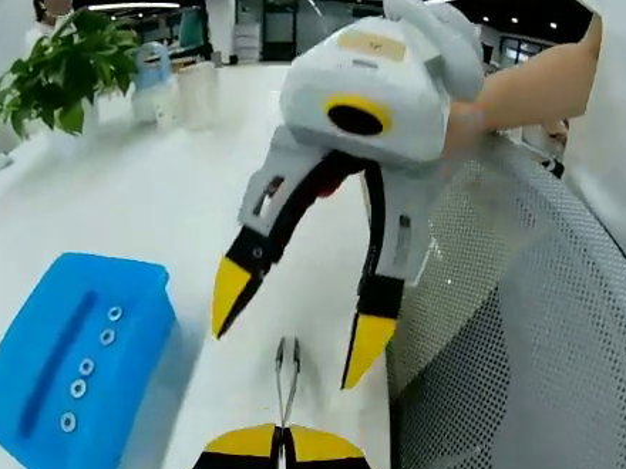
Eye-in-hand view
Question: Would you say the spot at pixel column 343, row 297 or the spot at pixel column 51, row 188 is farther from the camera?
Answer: the spot at pixel column 51, row 188

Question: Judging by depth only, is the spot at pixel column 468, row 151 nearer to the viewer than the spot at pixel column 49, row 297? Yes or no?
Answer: no

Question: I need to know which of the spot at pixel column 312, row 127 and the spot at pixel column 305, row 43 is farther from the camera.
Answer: the spot at pixel column 305, row 43

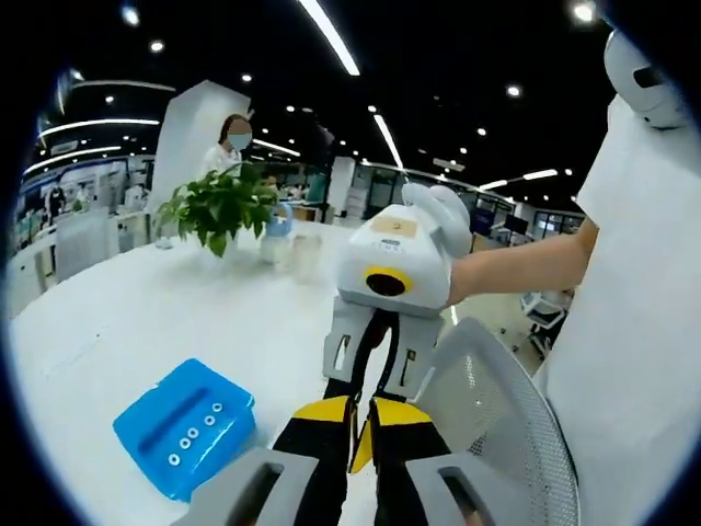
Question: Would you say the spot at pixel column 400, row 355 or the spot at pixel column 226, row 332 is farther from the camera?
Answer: the spot at pixel column 226, row 332

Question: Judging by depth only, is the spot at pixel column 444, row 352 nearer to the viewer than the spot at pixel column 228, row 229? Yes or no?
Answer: yes

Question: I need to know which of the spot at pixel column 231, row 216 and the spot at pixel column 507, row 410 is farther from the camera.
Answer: the spot at pixel column 231, row 216

